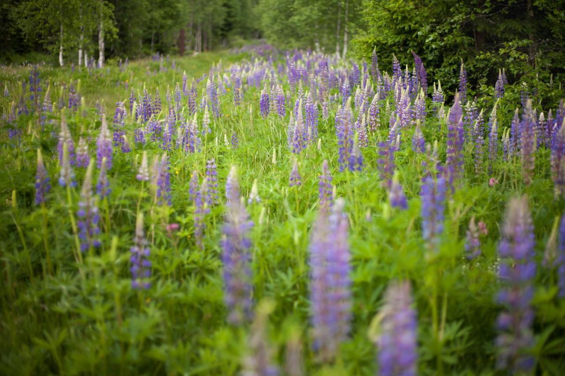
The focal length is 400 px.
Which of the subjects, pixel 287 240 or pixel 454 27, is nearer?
pixel 287 240

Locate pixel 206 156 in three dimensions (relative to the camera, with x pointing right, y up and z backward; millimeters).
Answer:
(-961, 398, -5039)

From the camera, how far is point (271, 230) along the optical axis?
3428 mm

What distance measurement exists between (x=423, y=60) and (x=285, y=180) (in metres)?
4.96

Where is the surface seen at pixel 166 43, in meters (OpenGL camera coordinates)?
(-9.47, 11.75, -32.31)

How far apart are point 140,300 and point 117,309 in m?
0.38

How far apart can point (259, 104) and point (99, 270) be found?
5.46m

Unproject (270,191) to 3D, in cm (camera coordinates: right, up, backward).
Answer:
(-11, -4, -366)

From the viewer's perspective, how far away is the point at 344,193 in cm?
392

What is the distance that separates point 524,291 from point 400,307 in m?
0.79

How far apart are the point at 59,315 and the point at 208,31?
44.5 m

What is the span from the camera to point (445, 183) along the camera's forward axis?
3.47 meters

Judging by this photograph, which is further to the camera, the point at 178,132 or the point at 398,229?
the point at 178,132

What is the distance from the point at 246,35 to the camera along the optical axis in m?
64.6

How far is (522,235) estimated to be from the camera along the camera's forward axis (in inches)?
78.8

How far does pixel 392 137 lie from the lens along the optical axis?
15.4ft

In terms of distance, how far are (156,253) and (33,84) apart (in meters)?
6.22

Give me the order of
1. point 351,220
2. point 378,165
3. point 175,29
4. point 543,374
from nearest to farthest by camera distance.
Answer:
point 543,374
point 351,220
point 378,165
point 175,29

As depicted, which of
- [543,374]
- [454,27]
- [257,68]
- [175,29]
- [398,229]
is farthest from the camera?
[175,29]

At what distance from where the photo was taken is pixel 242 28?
6100cm

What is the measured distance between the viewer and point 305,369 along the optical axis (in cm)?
202

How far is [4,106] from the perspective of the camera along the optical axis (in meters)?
6.62
